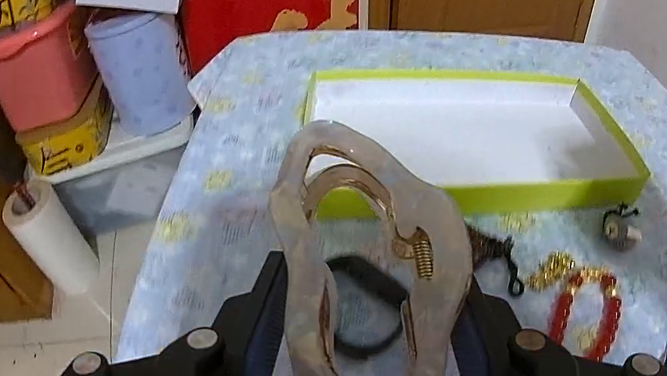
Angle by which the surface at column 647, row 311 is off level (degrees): 0
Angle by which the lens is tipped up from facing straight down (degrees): 44
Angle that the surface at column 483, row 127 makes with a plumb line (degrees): 88
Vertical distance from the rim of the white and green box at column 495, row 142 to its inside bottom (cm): 3.0
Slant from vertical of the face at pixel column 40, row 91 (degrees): 5
